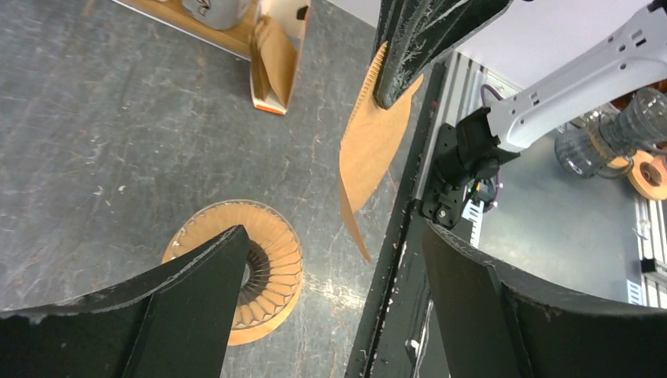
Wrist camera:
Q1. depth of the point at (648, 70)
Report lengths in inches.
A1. 12.8 in

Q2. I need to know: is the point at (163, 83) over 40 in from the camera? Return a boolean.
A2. false

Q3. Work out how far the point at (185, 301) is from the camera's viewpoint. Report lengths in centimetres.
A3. 8.8 cm

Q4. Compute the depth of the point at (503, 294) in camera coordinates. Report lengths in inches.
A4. 3.1 in

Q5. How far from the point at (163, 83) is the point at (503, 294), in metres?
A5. 0.536 m

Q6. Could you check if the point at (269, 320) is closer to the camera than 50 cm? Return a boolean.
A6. true

